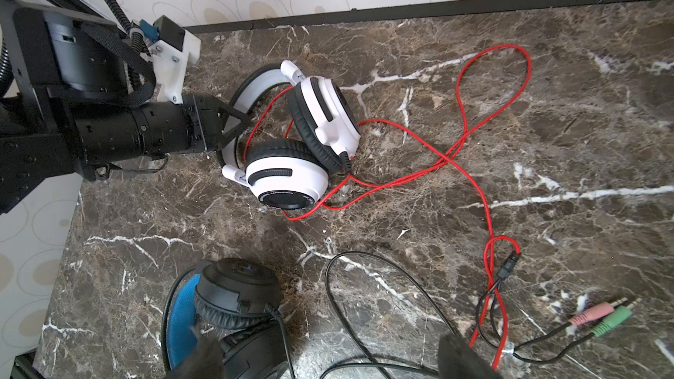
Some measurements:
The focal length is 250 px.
1. To measure how far the white headphones at <286, 177> is from the gripper, holding the tape's zero end at the white headphones at <286, 177>, which way would the tape run as seen from the camera, left or right?
right
2. Suppose the black headphones at <232, 287> stays put and the gripper edges right from the camera's view. Does the gap between them shrink?
no
